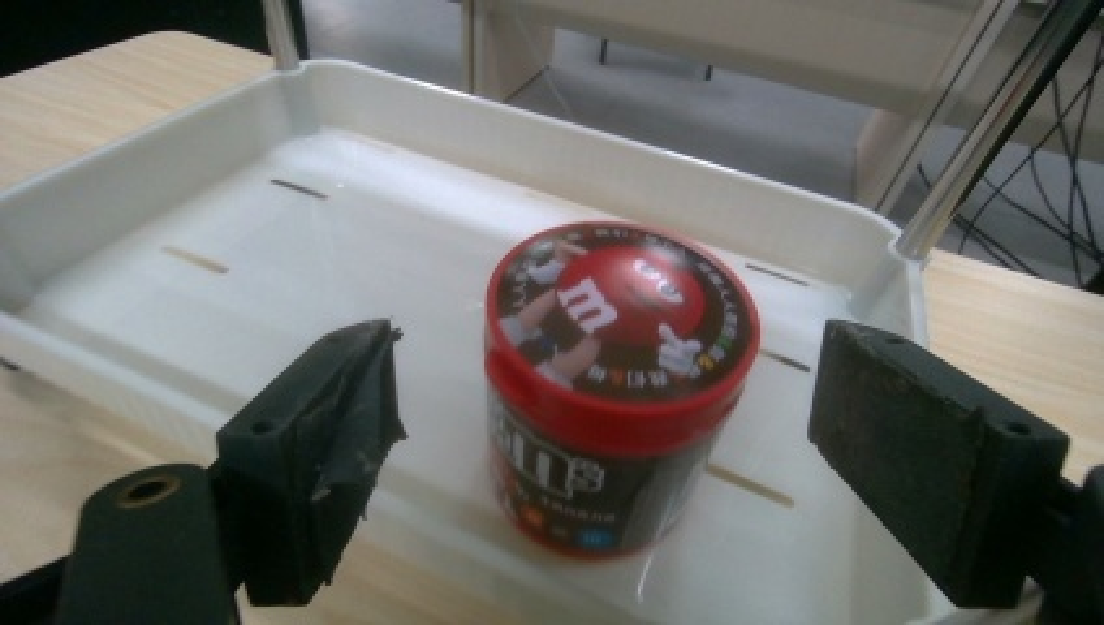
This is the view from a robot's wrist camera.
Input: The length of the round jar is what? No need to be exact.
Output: I'd guess 4 inches.
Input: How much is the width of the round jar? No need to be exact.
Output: About 2 inches, judging by the image.
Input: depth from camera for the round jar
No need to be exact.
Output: 4 inches from the camera.
